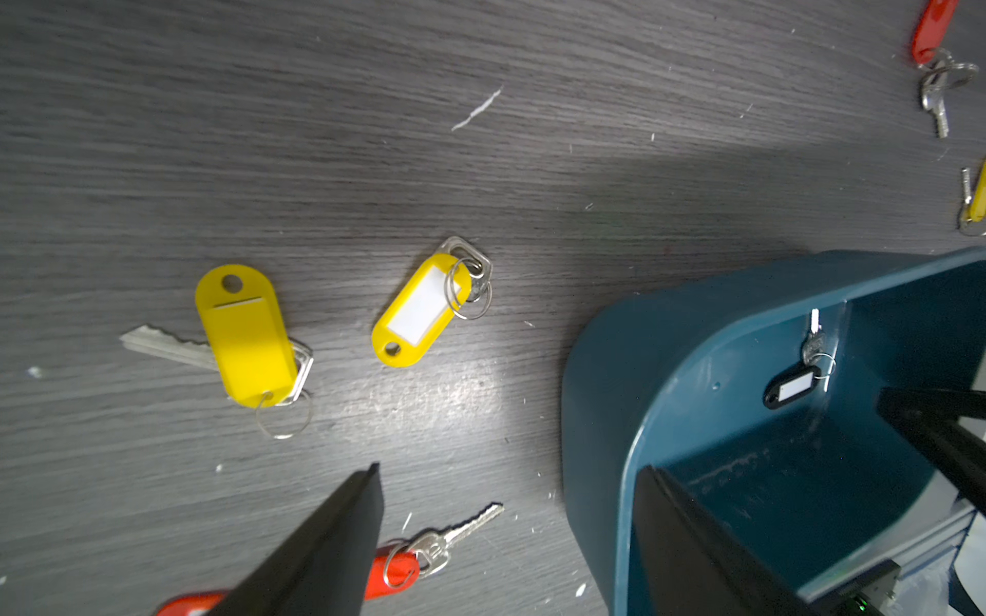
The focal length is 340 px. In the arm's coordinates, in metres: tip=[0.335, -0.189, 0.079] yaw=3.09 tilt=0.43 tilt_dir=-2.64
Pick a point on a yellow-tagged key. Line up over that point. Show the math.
Yellow-tagged key: pixel (234, 293)
Spot straight below the gripper: (448, 385)
Gap right in the picture ≈ -0.071 m
Gap up in the picture ≈ 0.046 m
Picture right, in the arm's axes = (cos(yaw), sin(yaw)) = (cos(3.09), sin(3.09)) = (-0.999, 0.052)
Picture up, in the arm's axes = (-sin(yaw), cos(yaw)) = (-0.052, -0.999)
Move = gap right * picture right + gap up * picture up = -0.071 * (-0.999, 0.052) + 0.046 * (-0.052, -0.999) = (0.069, -0.050) m
New position = tip + move = (0.335, -0.189) + (0.069, -0.050) = (0.404, -0.239) m
Length of the move = sqrt(0.069^2 + (-0.050)^2) = 0.085 m
Already lined up (within 0.02 m)? 0.085 >= 0.02, so no
